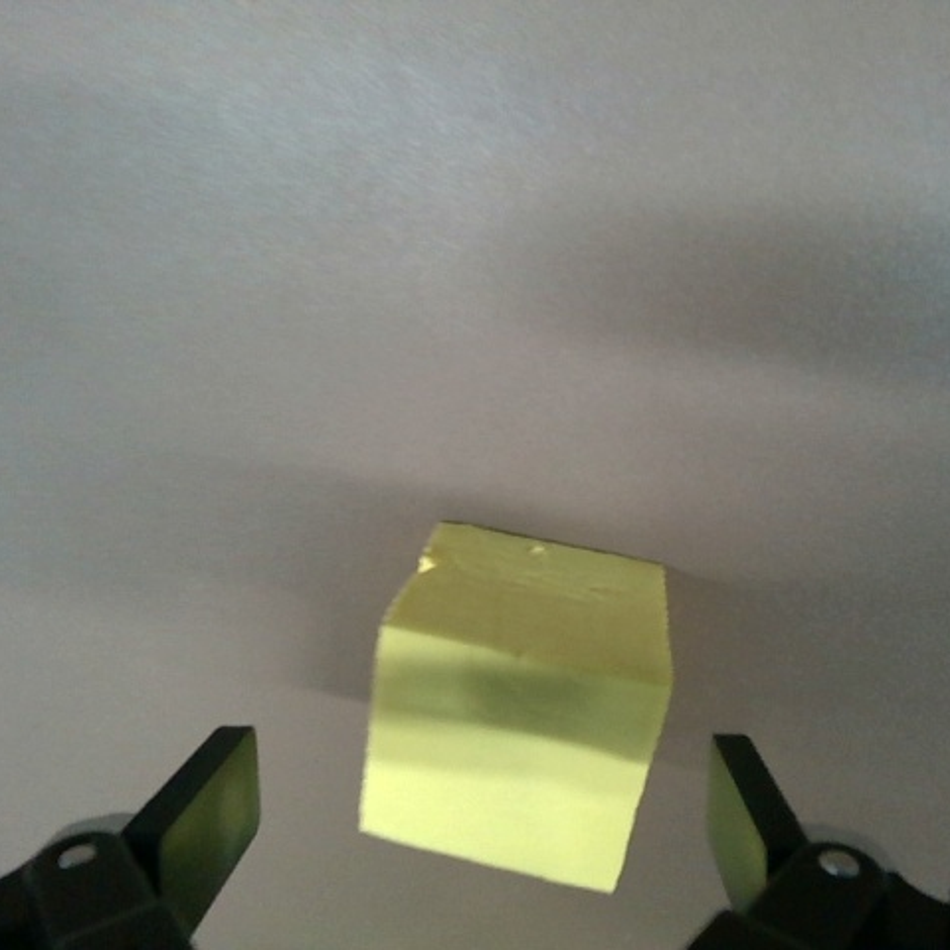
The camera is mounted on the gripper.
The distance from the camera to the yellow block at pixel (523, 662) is 0.16 metres.
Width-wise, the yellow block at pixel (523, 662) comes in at 0.06 metres.
